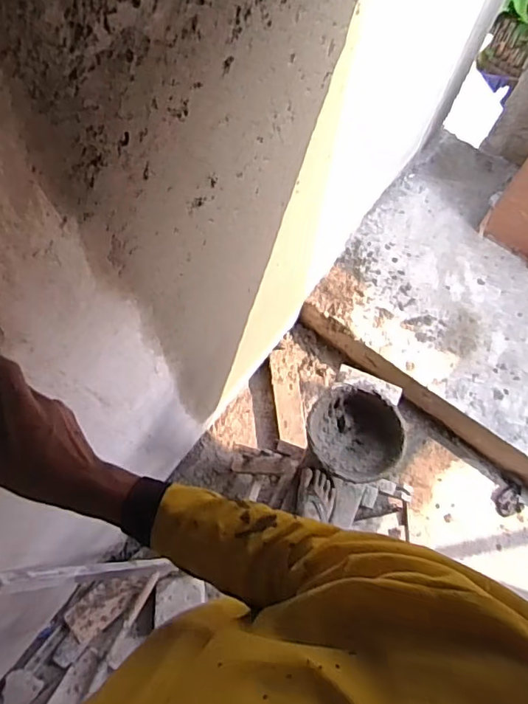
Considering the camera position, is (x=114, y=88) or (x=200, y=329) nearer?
(x=114, y=88)

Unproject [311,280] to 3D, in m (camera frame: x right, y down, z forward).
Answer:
(0.204, -0.309, 2.311)

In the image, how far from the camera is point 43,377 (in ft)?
2.87

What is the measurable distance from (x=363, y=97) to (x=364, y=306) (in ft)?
2.70

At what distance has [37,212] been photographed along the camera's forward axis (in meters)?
0.62

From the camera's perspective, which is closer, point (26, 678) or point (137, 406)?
point (137, 406)

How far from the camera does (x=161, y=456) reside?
6.134 feet

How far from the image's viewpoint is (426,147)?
243.4 cm

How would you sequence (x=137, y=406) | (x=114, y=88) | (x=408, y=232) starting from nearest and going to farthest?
(x=114, y=88), (x=137, y=406), (x=408, y=232)

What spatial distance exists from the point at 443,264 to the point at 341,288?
0.47 m

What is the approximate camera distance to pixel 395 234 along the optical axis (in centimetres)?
240.3

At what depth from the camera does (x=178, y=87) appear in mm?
700

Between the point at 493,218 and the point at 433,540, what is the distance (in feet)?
4.80

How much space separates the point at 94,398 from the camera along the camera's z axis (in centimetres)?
109.1

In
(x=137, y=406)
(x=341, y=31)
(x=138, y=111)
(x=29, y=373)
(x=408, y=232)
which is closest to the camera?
(x=138, y=111)

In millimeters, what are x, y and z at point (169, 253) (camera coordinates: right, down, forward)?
(-173, -181, 989)

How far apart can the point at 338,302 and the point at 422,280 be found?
1.277ft

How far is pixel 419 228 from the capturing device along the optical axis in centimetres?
241.0

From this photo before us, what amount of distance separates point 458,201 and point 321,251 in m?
0.72

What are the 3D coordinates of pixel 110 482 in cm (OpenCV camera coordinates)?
(-13.8, 11.8, 48.6)

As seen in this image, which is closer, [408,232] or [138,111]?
[138,111]

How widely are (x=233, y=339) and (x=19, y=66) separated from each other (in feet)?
4.09

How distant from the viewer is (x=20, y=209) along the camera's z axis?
23.60 inches
